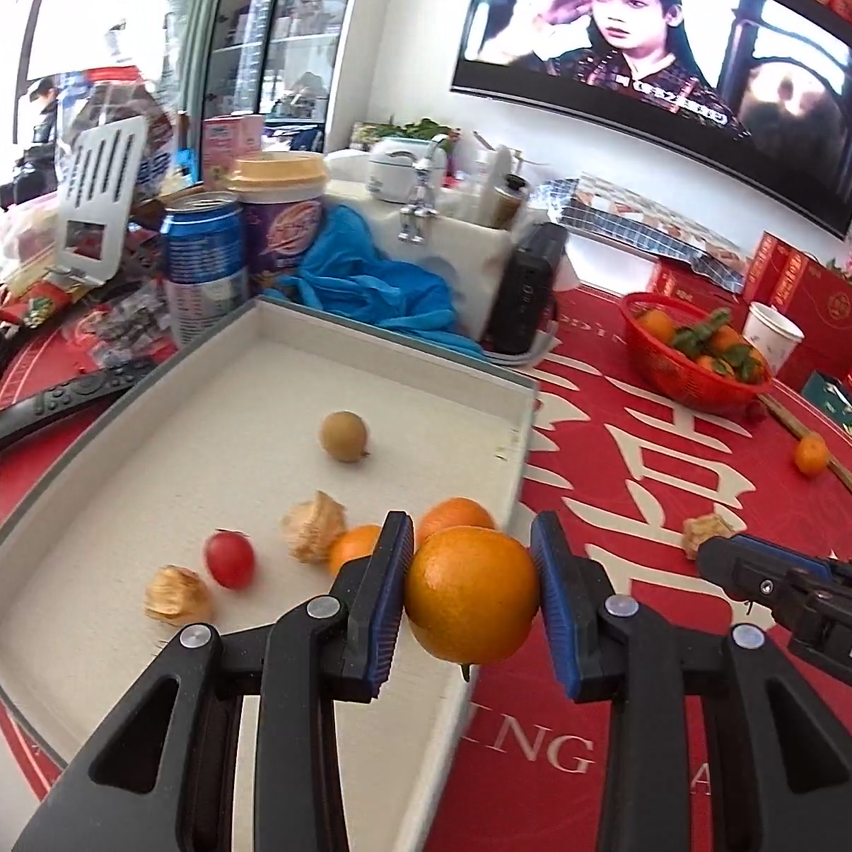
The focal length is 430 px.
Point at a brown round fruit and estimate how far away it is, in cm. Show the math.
Location: (345, 435)
Edge pixels: (343, 411), (343, 462)
Apparent size = 462 − 411 = 51 px
True size ≈ 2.6 cm
Depth = focal length × true size / apparent size = 430 × 2.6 / 51 = 21.9 cm
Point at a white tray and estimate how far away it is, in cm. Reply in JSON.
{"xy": [211, 445], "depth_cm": 21.3}
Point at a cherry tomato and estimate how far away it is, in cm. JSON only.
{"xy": [231, 559], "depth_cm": 14.8}
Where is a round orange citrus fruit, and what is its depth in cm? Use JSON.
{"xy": [471, 582], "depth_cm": 9.2}
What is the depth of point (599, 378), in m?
0.360
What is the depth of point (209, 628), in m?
0.066
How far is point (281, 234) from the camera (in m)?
0.276
